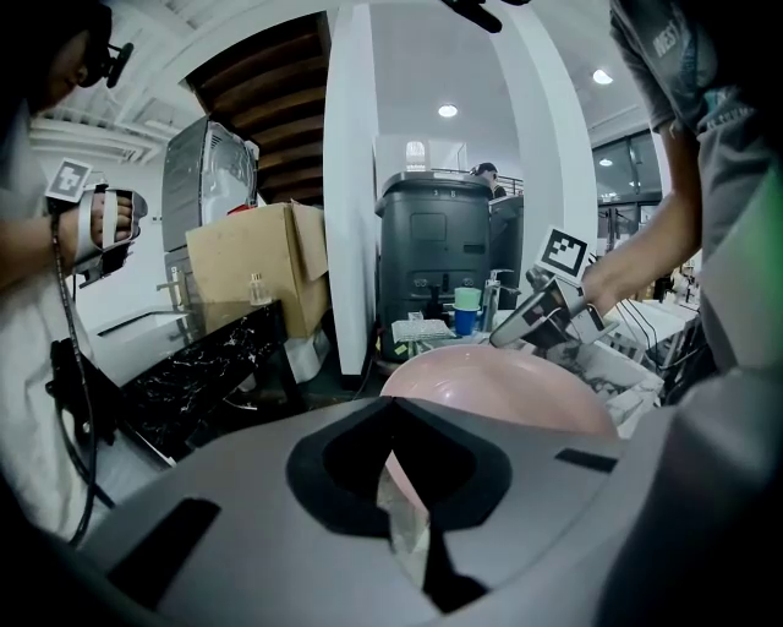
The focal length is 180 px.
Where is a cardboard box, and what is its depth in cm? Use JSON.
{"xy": [250, 265], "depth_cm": 53.1}
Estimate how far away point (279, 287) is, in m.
0.567
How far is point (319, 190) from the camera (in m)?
1.931
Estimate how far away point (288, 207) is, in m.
0.478
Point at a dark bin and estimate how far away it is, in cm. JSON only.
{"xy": [433, 257], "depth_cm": 80.4}
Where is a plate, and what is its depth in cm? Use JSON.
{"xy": [489, 386], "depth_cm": 24.2}
